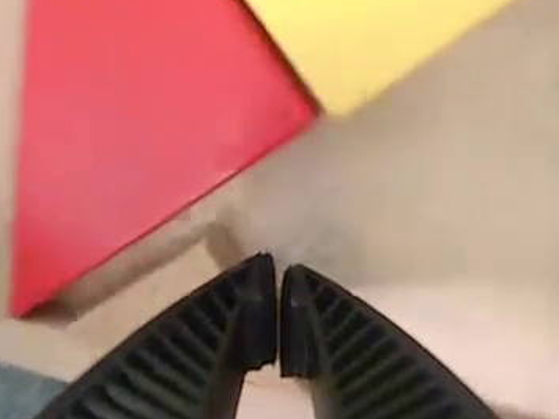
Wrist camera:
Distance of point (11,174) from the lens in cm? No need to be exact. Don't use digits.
Thirteen centimetres.
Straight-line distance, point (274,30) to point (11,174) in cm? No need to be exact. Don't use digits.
Five centimetres.
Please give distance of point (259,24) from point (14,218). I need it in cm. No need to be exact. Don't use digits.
Six centimetres.
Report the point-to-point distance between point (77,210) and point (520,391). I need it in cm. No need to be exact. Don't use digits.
Eight centimetres.
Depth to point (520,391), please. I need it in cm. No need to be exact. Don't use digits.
Twelve centimetres.
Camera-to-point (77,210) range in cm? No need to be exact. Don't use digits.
Thirteen centimetres.
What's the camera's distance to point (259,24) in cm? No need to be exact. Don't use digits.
Eleven centimetres.
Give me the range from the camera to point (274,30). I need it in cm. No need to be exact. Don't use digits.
Eleven centimetres.
